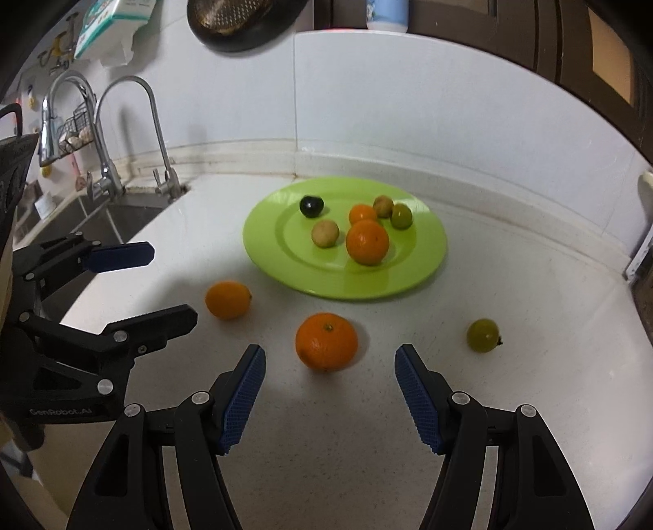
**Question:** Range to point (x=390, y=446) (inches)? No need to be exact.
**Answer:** 5 in, roughly.

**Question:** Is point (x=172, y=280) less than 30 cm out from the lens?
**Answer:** Yes

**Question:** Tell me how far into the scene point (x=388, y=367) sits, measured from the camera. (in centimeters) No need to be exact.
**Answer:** About 17 cm.

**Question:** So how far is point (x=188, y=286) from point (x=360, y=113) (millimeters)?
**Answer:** Estimated: 315 mm.

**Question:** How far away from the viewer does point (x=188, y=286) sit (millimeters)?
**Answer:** Approximately 220 mm.

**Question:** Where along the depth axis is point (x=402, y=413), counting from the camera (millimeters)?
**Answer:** Roughly 144 mm from the viewpoint.

